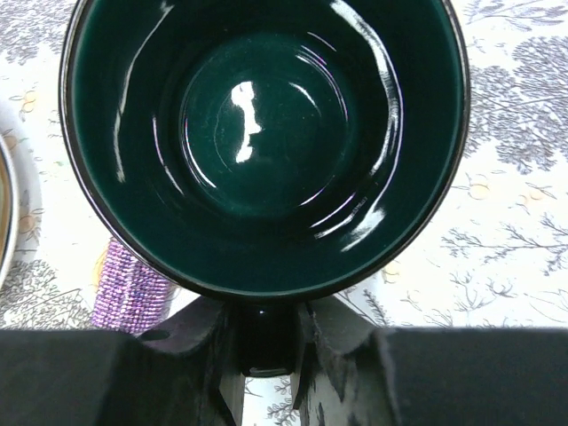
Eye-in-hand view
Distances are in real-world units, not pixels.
[request] Length of the straight line joining point <356, 153> and point <511, 56>?
[reply] About 0.172m.
[request] What's the distance to point <195, 169> from the camera position?
[reply] About 0.131m.
[request] What's the depth of point <442, 186> in this frame?
[reply] About 0.092m.
[request] What's the range from the camera to point <224, 206>?
[reply] About 0.131m.
[request] Please tell me the depth of point <511, 56> as seen from the camera.
[reply] About 0.234m.
[request] From where this photo was taken, how far away is point <400, 132>?
[reply] About 0.111m.
[request] Of point <258, 390> and point <356, 153>, which has the smaller depth?
[reply] Point <356, 153>.
